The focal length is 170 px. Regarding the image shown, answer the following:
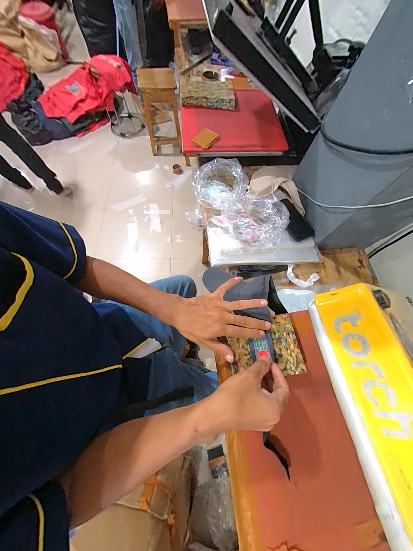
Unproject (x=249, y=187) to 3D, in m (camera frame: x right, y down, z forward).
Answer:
(0.164, -0.338, 0.671)

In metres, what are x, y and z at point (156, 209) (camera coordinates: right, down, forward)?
(-0.453, -0.604, 1.594)

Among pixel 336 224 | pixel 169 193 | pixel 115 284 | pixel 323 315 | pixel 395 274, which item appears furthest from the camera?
pixel 169 193

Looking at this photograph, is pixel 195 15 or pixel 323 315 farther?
pixel 195 15

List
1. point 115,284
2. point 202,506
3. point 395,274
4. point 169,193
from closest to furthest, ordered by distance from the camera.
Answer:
point 115,284
point 395,274
point 202,506
point 169,193

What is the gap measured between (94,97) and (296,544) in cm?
306.8

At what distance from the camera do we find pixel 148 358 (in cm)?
45.0

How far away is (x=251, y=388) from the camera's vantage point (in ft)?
0.81

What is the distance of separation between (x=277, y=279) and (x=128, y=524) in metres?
1.03

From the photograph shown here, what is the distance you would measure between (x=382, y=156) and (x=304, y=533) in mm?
692

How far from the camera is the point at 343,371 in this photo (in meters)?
0.12

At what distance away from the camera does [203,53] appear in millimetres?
1051

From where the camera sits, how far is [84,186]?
5.895 ft

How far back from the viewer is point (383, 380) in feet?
0.34

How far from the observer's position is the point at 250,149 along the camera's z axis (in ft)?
2.05

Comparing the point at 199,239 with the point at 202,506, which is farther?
the point at 199,239

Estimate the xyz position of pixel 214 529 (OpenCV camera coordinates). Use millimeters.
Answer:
(38, 1150, 792)

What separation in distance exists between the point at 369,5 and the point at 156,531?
1.94 metres

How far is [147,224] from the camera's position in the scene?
5.095 feet

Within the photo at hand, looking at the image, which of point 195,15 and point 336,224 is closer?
point 336,224

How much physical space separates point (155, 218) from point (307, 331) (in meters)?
1.52

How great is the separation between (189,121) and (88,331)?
0.91m

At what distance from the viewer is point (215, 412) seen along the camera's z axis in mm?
234
